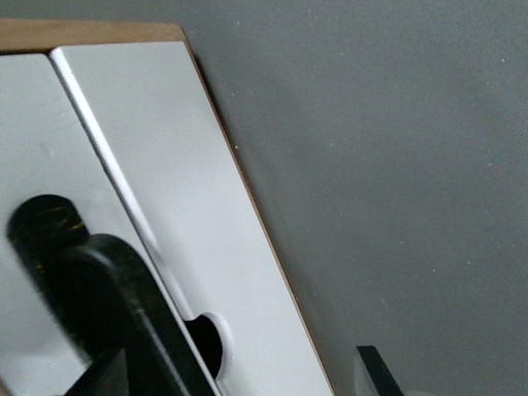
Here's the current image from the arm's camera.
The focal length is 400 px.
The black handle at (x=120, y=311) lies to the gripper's left.
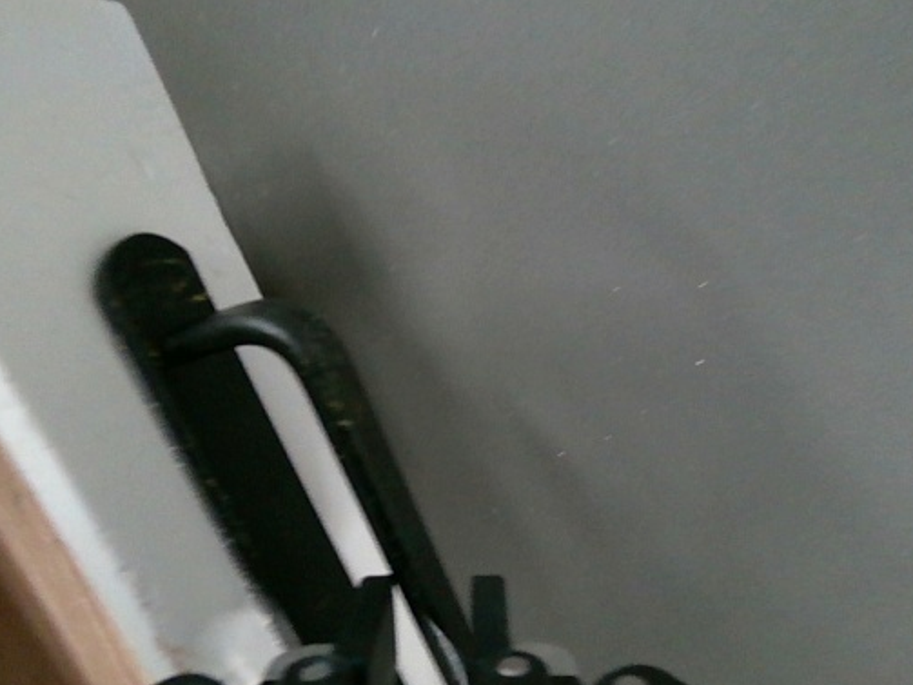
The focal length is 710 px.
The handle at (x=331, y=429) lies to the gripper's left.
